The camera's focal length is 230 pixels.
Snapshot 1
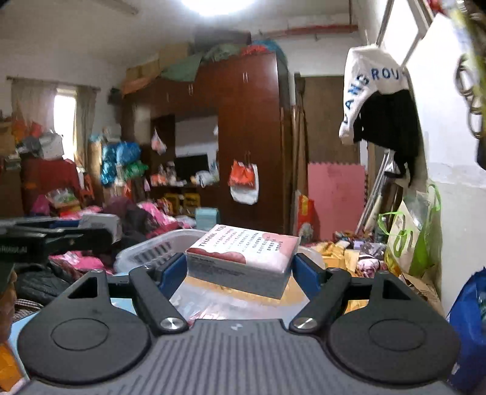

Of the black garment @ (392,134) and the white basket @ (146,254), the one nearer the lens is the white basket.
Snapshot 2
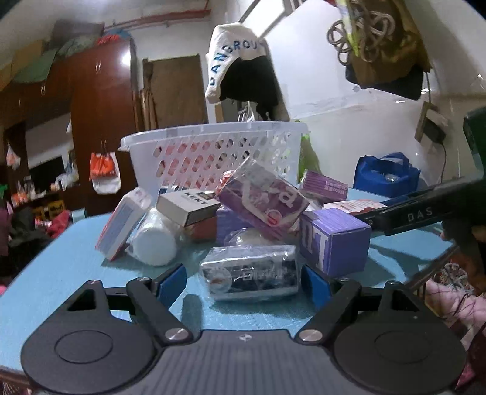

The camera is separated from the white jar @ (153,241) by 0.2 meters.
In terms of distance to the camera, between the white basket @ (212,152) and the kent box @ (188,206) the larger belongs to the white basket.
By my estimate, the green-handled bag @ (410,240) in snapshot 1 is 0.7 meters from the camera.
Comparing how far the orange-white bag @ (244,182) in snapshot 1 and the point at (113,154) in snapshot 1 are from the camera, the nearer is the orange-white bag @ (244,182) in snapshot 1.
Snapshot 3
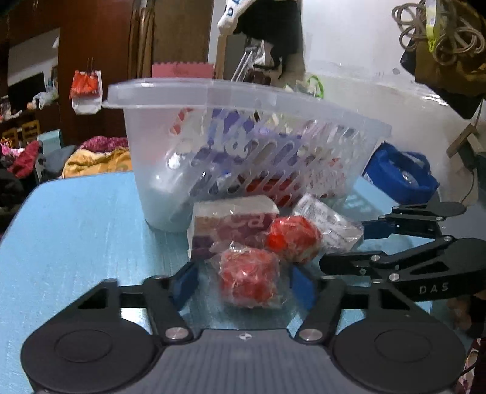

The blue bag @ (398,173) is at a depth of 0.6 meters.
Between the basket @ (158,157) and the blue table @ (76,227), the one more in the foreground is the basket.
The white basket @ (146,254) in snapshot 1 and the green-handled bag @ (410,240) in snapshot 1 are 0.9 meters apart.
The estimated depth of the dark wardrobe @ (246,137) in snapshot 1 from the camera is 2.5 meters.
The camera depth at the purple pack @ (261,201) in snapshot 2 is 0.2 meters.
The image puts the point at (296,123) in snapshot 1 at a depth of 2.6 meters.
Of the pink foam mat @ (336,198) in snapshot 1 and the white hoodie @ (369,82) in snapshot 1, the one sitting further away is the pink foam mat.
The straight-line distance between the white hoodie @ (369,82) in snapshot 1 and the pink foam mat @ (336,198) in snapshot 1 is 1.8 meters.
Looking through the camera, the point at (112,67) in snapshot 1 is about 3.2 meters away.
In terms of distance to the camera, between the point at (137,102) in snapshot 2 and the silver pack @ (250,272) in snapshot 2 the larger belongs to the point at (137,102) in snapshot 2.
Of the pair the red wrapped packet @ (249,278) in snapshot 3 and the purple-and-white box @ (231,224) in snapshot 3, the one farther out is the purple-and-white box.
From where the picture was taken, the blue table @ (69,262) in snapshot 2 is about 0.2 meters away.
